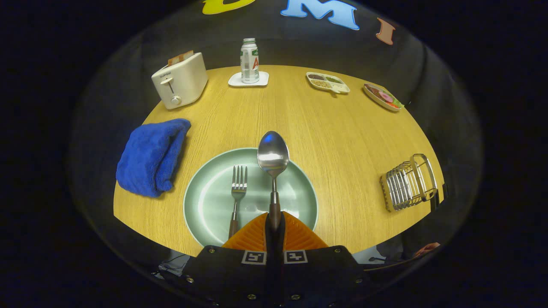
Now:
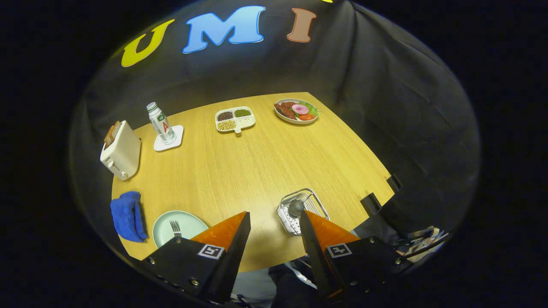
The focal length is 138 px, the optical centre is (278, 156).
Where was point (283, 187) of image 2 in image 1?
[384, 156]
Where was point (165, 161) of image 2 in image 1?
[241, 96]
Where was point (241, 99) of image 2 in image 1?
[327, 71]
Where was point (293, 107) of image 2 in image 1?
[380, 93]
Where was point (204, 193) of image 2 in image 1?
[299, 138]
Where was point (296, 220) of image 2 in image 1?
[397, 191]
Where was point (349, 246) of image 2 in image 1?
on the gripper
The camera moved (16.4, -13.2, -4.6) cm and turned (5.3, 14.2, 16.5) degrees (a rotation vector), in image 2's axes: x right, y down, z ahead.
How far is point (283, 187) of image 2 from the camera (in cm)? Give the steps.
Same point in image 1: (384, 156)
Lens distortion: too large to triangulate
Depth by eye ≈ 36.5 cm
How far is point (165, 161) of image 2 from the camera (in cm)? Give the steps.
Same point in image 1: (241, 96)
Lens distortion: too large to triangulate
Depth by eye ≈ 35.6 cm
